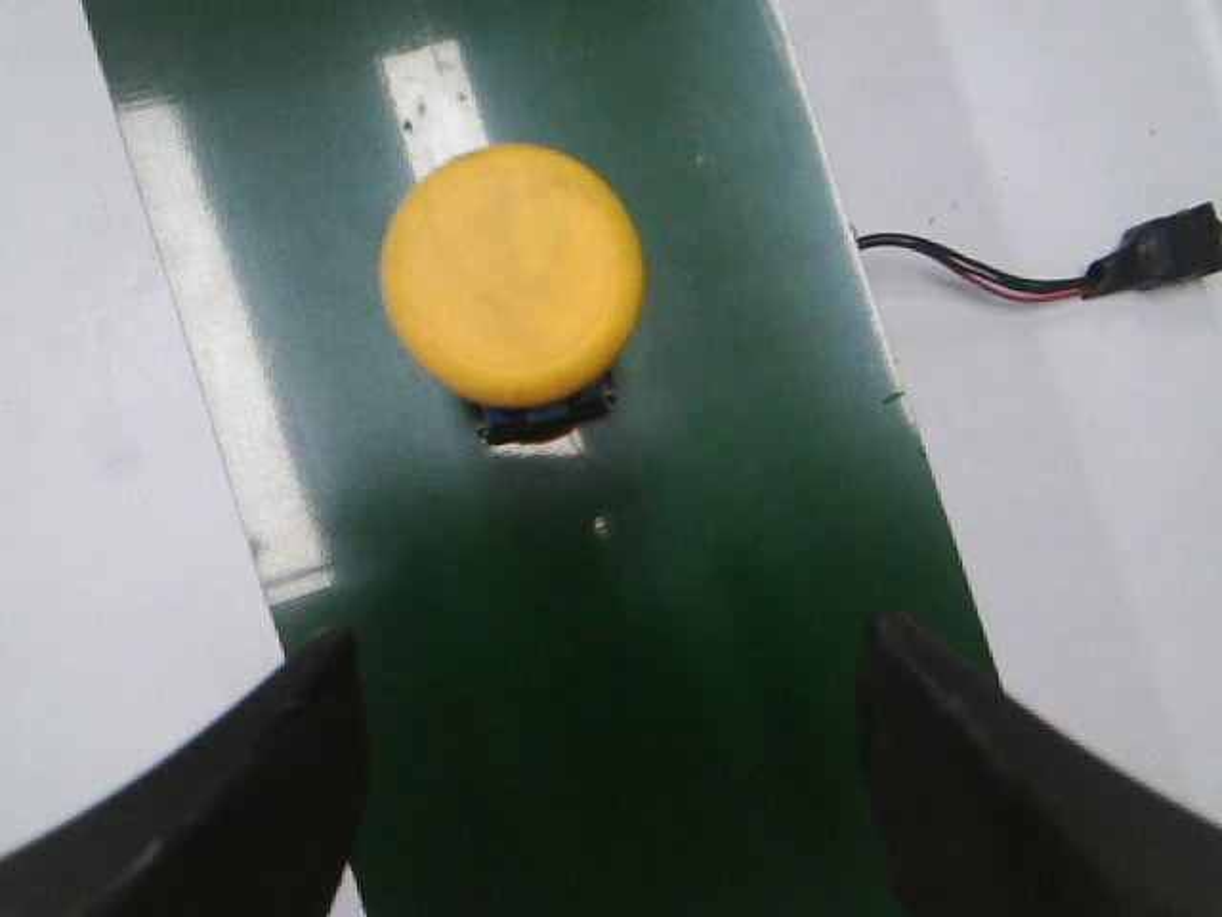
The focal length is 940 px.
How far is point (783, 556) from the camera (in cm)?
20.9
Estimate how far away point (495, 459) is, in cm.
20.7
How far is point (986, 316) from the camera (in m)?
0.285
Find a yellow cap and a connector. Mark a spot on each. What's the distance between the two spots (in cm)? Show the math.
Yellow cap: pixel (510, 270), depth ≈ 14.0 cm
Connector: pixel (1171, 247), depth ≈ 27.8 cm
Gap in the image plane ≈ 18.3 cm
Depth gap = 27.8 - 14.0 = 13.8 cm
Total distance = √(gap in the image plane² + depth gap²) = √(18.3² + 13.8²) = 22.9 cm
